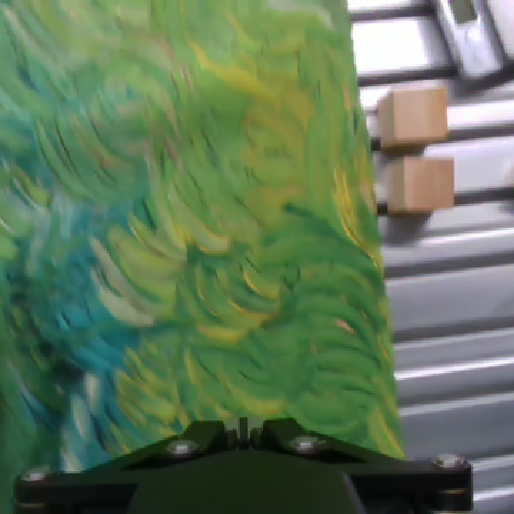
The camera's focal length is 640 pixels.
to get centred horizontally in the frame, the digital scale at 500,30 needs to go left.
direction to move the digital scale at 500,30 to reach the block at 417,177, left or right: left
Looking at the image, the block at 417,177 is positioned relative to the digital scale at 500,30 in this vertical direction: down.
